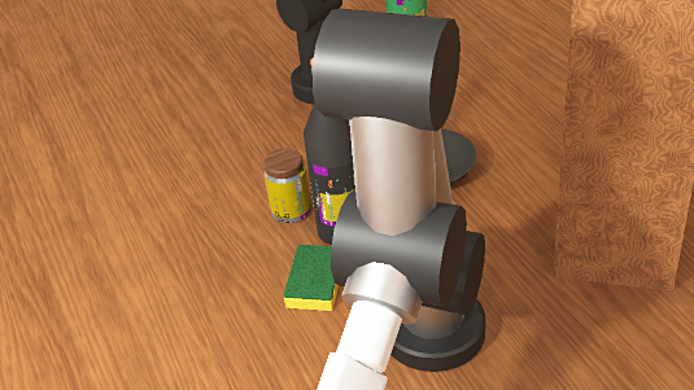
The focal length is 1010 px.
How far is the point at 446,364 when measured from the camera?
1.302 m

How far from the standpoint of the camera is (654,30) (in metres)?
1.148

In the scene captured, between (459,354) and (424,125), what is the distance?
0.448m

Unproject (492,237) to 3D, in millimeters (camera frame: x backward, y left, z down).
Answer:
(-1497, -211, 63)

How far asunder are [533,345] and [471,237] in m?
0.196

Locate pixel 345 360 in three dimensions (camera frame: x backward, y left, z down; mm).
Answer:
(-982, 1, 162)

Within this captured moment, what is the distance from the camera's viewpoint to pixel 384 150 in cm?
96.8

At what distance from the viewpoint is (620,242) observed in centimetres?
135.6

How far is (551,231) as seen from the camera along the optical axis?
1497 millimetres

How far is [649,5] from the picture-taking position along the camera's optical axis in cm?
113.1

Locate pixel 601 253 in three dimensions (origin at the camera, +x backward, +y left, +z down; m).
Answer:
(-1.376, -0.338, 0.079)

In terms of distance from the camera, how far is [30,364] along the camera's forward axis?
54.31 inches

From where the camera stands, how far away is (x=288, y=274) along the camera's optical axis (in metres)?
1.475

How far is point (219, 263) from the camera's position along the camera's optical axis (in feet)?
4.935

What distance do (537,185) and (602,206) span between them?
256 mm
